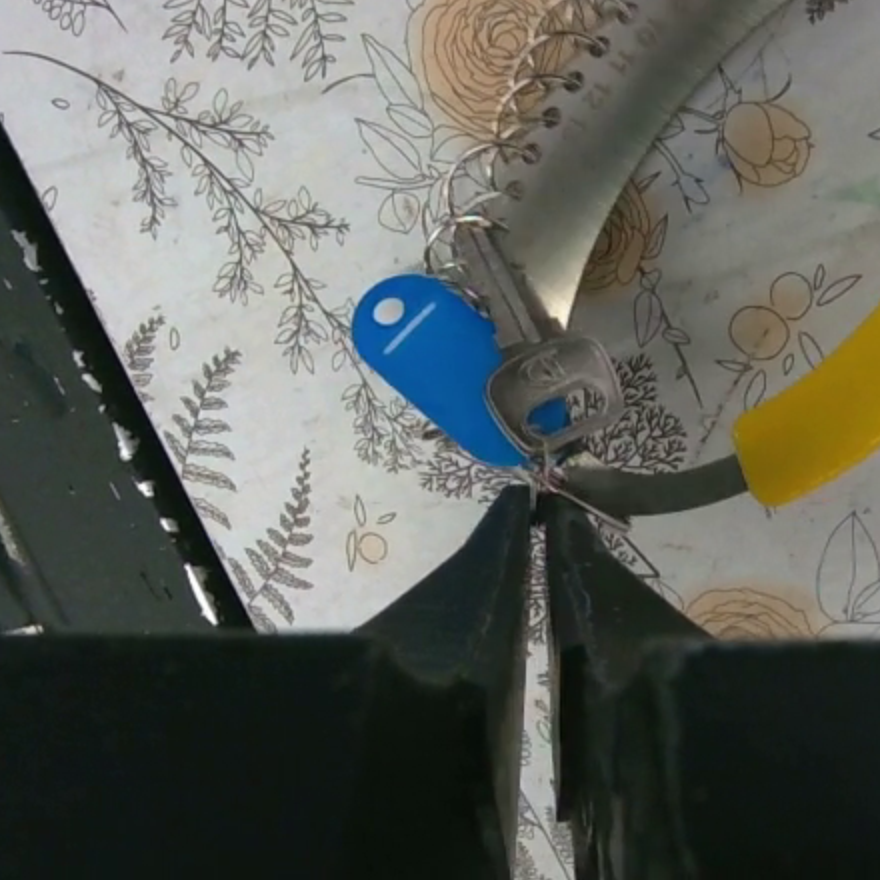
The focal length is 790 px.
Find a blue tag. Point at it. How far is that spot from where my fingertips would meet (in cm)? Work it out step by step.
Where the fingertips would meet: pixel (537, 509), depth ≈ 14.9 cm
Blue tag: pixel (421, 337), depth ≈ 14.7 cm
Ahead = object depth - fingertip depth = 14.7 - 14.9 = -0.2 cm
Right of the fingertips ≈ -2.2 cm
Down from the fingertips ≈ -3.2 cm
Total distance = sqrt(ahead^2 + right^2 + down^2) = sqrt((-0.2)^2 + (-2.2)^2 + (-3.2)^2) = 3.9 cm
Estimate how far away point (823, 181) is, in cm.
15.9
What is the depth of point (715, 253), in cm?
16.4
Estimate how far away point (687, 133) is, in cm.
16.0
